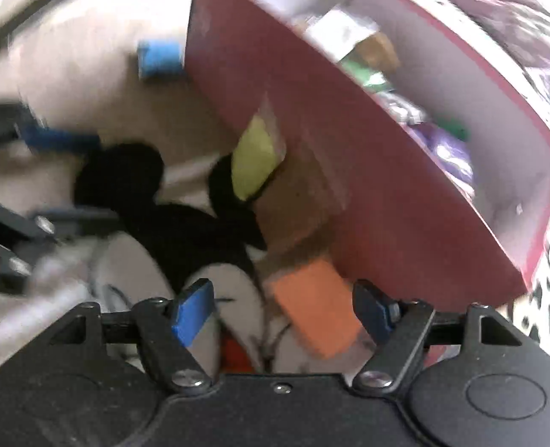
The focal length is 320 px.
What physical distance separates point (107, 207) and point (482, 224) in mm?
186

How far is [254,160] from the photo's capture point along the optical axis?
0.168m

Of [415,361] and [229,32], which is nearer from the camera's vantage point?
[415,361]

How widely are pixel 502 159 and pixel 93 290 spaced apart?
1.031 ft

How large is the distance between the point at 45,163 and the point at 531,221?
1.006 ft

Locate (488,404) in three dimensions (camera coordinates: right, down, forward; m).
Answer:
(0.040, 0.035, 0.042)

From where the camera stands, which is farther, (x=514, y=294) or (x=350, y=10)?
(x=350, y=10)

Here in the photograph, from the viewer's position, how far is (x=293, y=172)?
0.529 ft

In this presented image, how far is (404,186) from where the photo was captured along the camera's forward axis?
0.121 meters

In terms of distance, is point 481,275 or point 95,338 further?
point 481,275

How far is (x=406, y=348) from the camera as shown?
67 millimetres

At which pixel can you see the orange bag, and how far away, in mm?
(314,308), 151 mm

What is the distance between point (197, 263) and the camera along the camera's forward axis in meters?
0.162

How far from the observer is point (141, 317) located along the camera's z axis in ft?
0.271

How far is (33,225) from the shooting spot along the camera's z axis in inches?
4.16

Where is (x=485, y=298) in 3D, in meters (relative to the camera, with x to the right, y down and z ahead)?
(0.092, 0.034, 0.114)

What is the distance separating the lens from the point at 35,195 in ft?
0.521

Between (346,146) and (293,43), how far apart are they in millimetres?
53
